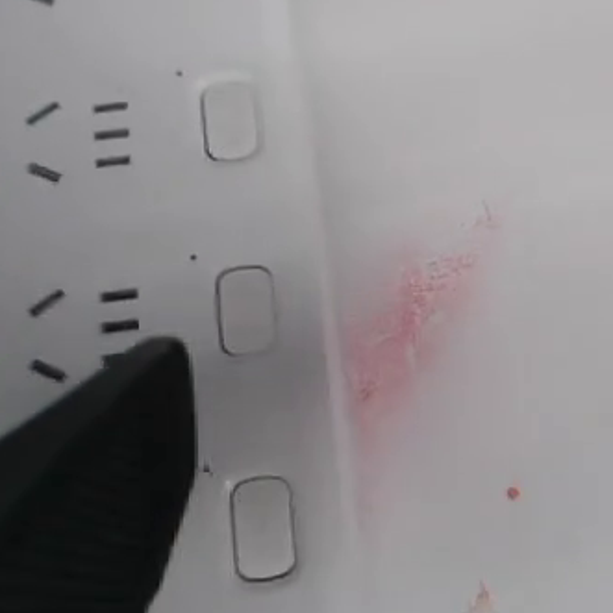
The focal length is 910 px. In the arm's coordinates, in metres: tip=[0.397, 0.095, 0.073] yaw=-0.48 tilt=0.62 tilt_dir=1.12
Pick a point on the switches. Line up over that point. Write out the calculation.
Switches: at (243, 310)
Spot straight below the gripper: (422, 447)
Error right in the image ≈ -0.038 m
Error up in the image ≈ 0.028 m
Image right, in the arm's axes = (cos(yaw), sin(yaw)) = (cos(-0.48), sin(-0.48)) = (0.887, -0.462)
Image up, in the arm's axes = (-sin(yaw), cos(yaw)) = (0.462, 0.887)
Move = error right × image right + error up × image up = -0.038 × (0.887, -0.462) + 0.028 × (0.462, 0.887) = (-0.021, 0.042) m
New position = tip + move = (0.397, 0.095) + (-0.021, 0.042) = (0.376, 0.137) m
Distance to move = √((-0.021)² + 0.042²) = 0.047 m
Lined up before moving (within 0.02 m)? 0.047 ≥ 0.02, so no
